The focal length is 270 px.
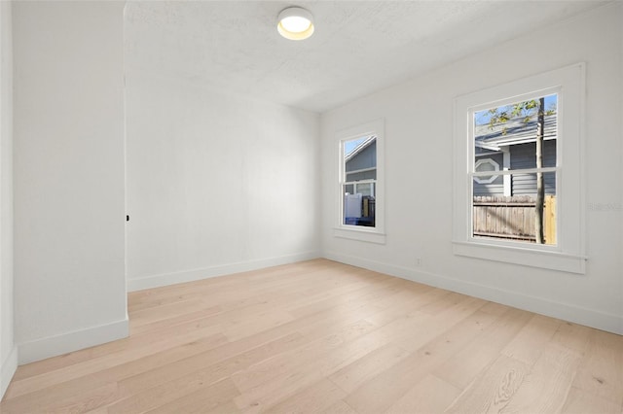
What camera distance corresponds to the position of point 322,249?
16.6 feet

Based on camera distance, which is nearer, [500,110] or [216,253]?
[500,110]

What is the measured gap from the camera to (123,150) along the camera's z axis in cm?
215

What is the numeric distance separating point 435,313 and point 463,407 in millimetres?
1213

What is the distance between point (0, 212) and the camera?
1.55 metres

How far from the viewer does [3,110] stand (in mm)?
1622

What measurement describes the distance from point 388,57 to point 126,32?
8.77ft

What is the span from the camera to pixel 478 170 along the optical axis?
305 centimetres

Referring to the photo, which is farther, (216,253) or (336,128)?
(336,128)

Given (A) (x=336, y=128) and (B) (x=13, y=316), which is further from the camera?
(A) (x=336, y=128)

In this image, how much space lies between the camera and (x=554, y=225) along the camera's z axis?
254 cm

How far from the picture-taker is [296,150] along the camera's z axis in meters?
4.71

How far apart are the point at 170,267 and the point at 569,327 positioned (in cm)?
421

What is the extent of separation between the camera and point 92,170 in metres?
2.03

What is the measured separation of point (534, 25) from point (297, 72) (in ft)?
7.91

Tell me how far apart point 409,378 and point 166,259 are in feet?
10.1

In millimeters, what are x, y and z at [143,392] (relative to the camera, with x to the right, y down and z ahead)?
(-945, 1044, 1504)

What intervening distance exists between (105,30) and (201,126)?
167 cm

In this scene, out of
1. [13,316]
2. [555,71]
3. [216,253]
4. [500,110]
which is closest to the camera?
[13,316]

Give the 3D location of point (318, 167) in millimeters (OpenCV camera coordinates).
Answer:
(138, -744, 5039)

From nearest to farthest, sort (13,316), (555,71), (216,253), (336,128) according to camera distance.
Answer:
(13,316), (555,71), (216,253), (336,128)

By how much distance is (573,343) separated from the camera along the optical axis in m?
2.00

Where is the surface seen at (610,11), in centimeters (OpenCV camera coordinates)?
(244, -160, 218)
